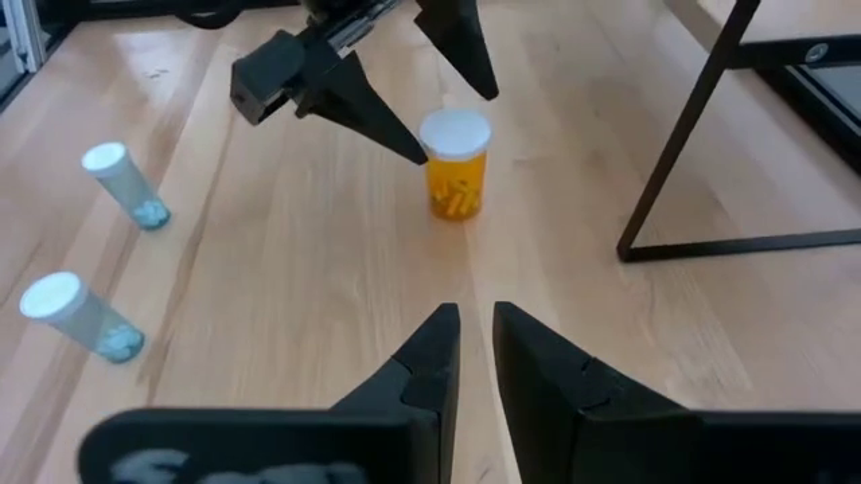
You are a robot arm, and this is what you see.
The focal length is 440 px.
1. Swiping the bottle located at (61,303) away from the gripper: right or left, from the camera's view?
left
2. If a loop walks image rows from top to bottom, which of the bottle located at (61,303) or the white cap located at (455,132) does it hit last?
the bottle
3. If the left and right halves of the photo were swapped, would the bottle located at (61,303) end up in the right half?
yes
